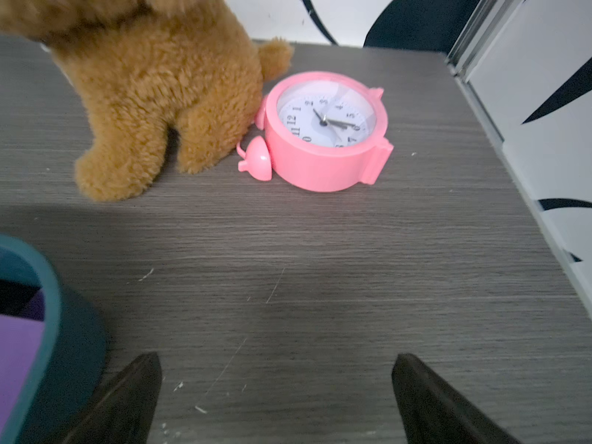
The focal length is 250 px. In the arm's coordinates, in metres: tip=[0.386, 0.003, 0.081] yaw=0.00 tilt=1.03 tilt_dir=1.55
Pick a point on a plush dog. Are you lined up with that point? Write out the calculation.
Plush dog: at (162, 63)
Going straight down, the gripper lands at: (278, 375)
Gap right in the image ≈ -0.080 m
Gap up in the image ≈ 0.157 m
Image right, in the arm's axes = (cos(yaw), sin(yaw)) = (cos(0.00), sin(0.00)) = (1.000, 0.000)
Image up, in the arm's axes = (-sin(yaw), cos(yaw)) = (0.000, 1.000)
Move = gap right · image right + gap up · image up = -0.080 · (1.000, 0.000) + 0.157 · (0.000, 1.000) = (-0.080, 0.157) m
Target = tip + move = (0.386, 0.003) + (-0.080, 0.157) = (0.306, 0.160) m
Length of the move = √((-0.080)² + 0.157²) = 0.176 m
Lined up (within 0.02 m)? 0.176 ≥ 0.02, so no
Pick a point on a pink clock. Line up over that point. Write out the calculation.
Pink clock: at (322, 117)
Going straight down, the gripper lands at: (278, 375)
Gap right in the image ≈ 0.033 m
Gap up in the image ≈ 0.180 m
Image right, in the arm's axes = (cos(yaw), sin(yaw)) = (cos(0.00), sin(0.00)) = (1.000, 0.000)
Image up, in the arm's axes = (-sin(yaw), cos(yaw)) = (0.000, 1.000)
Move = gap right · image right + gap up · image up = 0.033 · (1.000, 0.000) + 0.180 · (0.000, 1.000) = (0.033, 0.180) m
Target = tip + move = (0.386, 0.003) + (0.033, 0.180) = (0.419, 0.183) m
Length of the move = √(0.033² + 0.180²) = 0.183 m
Lined up to begin with (within 0.02 m)? 0.183 ≥ 0.02, so no
